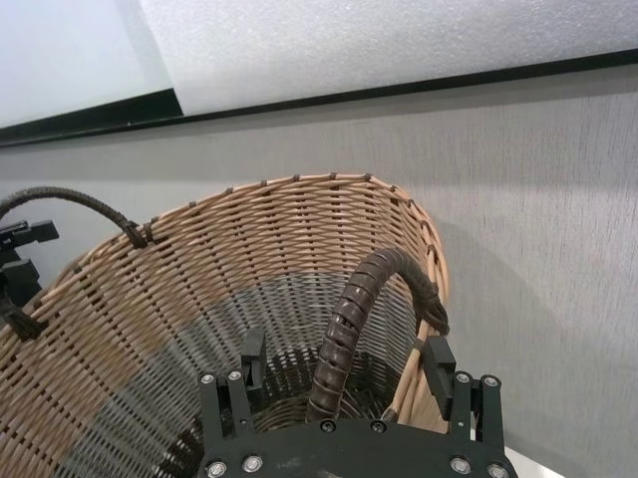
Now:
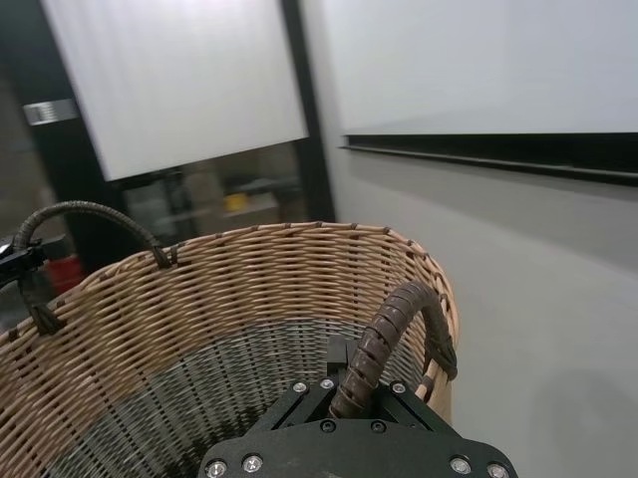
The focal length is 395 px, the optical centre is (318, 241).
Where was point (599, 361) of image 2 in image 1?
[580, 248]
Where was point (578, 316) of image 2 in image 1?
[560, 201]
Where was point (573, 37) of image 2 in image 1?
out of view
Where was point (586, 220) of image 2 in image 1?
[572, 86]
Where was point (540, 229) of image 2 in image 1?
[520, 104]
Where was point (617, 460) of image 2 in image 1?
[592, 345]
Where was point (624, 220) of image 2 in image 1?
[616, 80]
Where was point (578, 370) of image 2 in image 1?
[558, 260]
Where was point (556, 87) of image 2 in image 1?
out of view
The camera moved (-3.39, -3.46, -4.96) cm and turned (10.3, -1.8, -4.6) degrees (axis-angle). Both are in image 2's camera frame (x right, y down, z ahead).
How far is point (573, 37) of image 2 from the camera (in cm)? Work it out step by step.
In image 1: out of view, so can't triangulate
Estimated depth ~ 36.2 cm
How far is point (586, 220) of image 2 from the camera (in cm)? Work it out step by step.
In image 1: (572, 86)
Lens distortion: small
Without the rotation = (572, 86) rotated by (-10.3, 1.8, 4.6) degrees = (586, 181)
Shift in y = 181 - 220 = -39 px
Pixels from centre = 181 - 241 = -60 px
Depth = (focal length * move down - pixels from centre * move ahead) / shift = (395 * (-3.46) - (-60) * (-4.96)) / (-39) = (-1366.7 - 297.6) / (-39) = -1664.3 / (-39) = 42.7 cm
